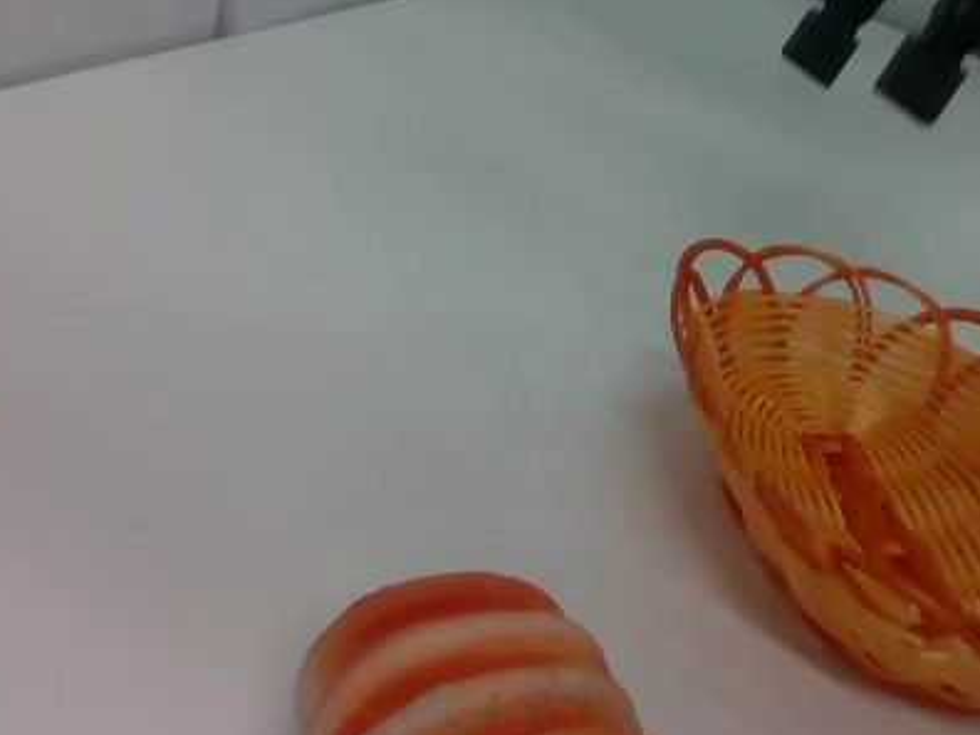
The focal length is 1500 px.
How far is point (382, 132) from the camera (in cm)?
57.2
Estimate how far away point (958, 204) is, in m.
0.65
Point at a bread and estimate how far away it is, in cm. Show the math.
Position in the image: (473, 676)
Opposite edges: (305, 659), (605, 659)
Size in the image = 605 − 305 = 300 px
True size ≈ 5.5 cm
Depth = focal length × true size ÷ size in the image = 1500 × 5.5 ÷ 300 = 27.5 cm
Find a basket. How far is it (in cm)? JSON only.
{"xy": [941, 501], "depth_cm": 39.0}
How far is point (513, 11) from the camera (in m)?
0.75
